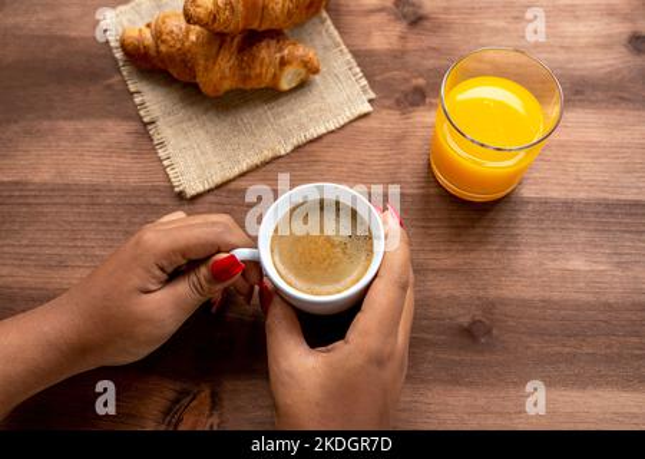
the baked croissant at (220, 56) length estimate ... 139 millimeters
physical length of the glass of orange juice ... 105 millimeters
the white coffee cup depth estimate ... 620 millimeters
